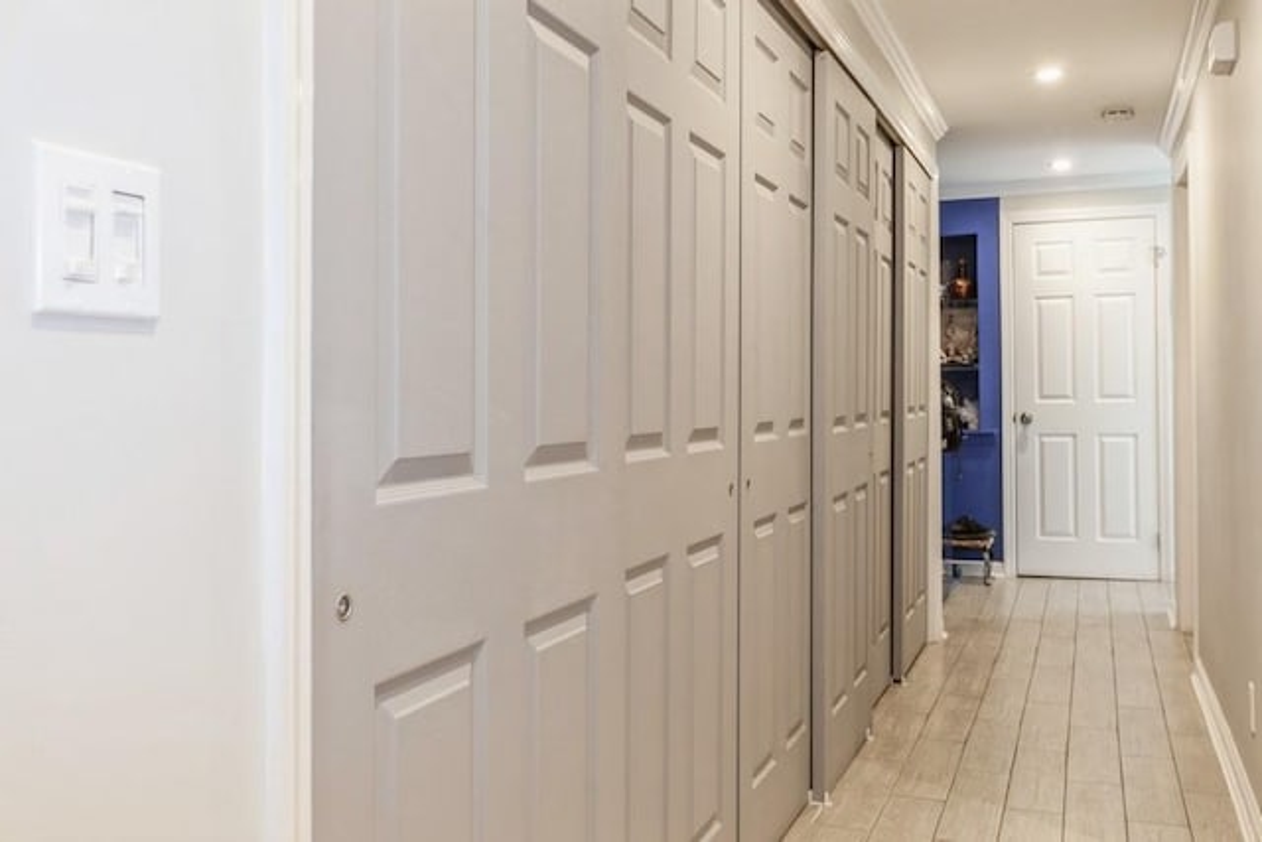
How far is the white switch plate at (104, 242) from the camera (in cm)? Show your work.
Endpoints: (99, 154), (99, 318)
Real size: about 12.1 cm
Size in the image = 318 - 154 = 164 px
Focal length: about 1120 px
Depth = focal length * real size / size in the image = 1120 * 12.1 / 164 = 82.6 cm
